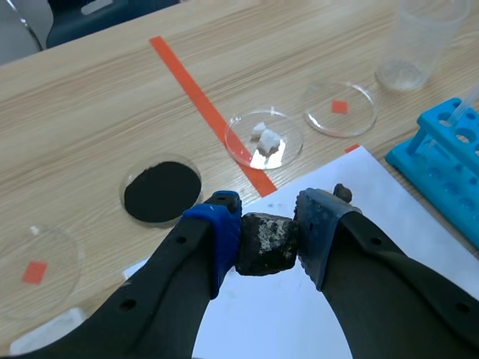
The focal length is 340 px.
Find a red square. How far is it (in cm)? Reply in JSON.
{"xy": [36, 271], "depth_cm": 32.6}
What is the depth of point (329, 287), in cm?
12.2
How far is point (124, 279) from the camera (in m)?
0.318
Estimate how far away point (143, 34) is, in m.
0.508
